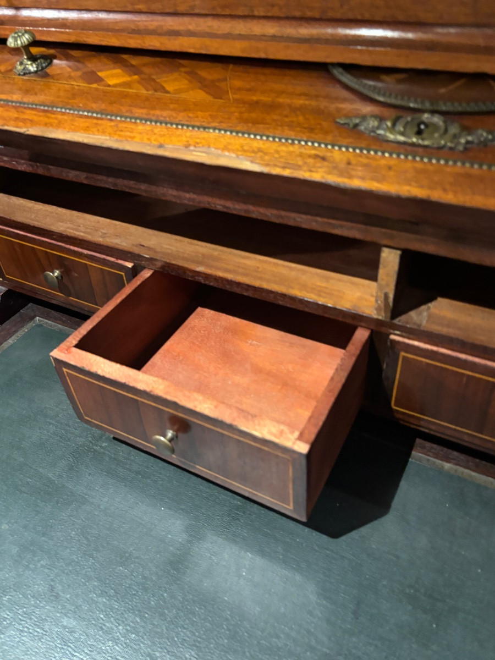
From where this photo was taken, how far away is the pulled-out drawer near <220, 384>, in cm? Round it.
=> 74
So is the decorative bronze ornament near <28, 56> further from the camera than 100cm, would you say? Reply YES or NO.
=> NO.
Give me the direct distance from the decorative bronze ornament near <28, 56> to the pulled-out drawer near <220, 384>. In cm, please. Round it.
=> 35
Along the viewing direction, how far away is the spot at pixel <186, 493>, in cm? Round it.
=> 77
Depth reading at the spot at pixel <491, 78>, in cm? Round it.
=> 65
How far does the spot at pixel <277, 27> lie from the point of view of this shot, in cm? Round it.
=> 70
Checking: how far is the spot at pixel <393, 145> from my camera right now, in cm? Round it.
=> 63
